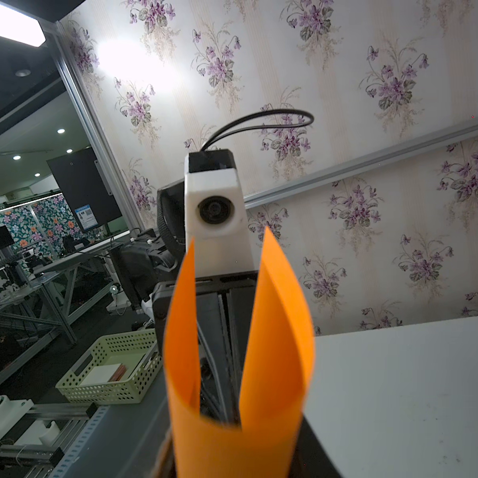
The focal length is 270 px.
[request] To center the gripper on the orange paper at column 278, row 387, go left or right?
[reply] right
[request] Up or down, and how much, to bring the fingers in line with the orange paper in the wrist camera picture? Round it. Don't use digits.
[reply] up two centimetres
